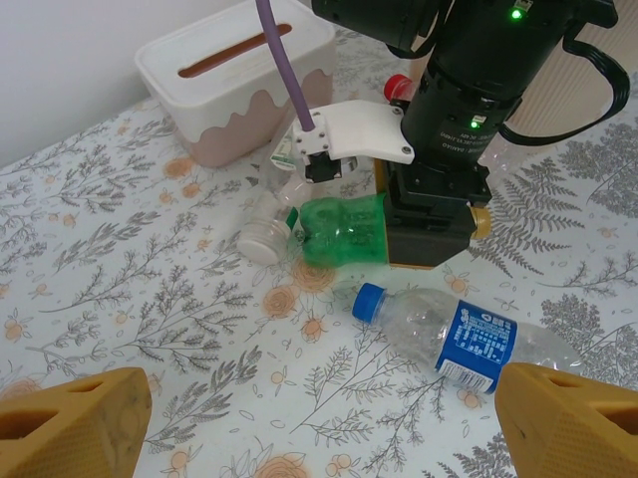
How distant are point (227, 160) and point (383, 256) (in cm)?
20.9

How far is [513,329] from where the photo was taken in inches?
10.46

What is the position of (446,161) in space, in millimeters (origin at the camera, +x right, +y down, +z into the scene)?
(82, -48, 244)

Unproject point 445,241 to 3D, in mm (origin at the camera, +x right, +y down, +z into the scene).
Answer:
(89, 2, 267)

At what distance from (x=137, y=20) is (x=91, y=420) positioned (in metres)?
0.524

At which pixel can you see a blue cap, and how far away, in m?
(368, 303), 0.302 m

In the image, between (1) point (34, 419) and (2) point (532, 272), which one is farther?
(2) point (532, 272)

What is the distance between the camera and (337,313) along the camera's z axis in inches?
13.31

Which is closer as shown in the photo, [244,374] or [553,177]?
[244,374]

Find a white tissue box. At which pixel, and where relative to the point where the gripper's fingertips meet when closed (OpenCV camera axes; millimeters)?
(234, 85), offset (-77, -179, 272)

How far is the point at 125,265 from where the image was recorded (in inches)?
14.64

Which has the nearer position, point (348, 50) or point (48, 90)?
point (48, 90)

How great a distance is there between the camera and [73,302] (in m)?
0.354

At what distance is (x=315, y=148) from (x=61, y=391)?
202 millimetres

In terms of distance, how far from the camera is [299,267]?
36.2 cm

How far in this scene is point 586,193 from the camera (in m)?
0.391

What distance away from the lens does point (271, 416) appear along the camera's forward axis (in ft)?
0.975

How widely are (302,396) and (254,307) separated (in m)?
0.086

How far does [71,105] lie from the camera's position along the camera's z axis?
19.28 inches

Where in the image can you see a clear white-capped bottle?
(264, 229)
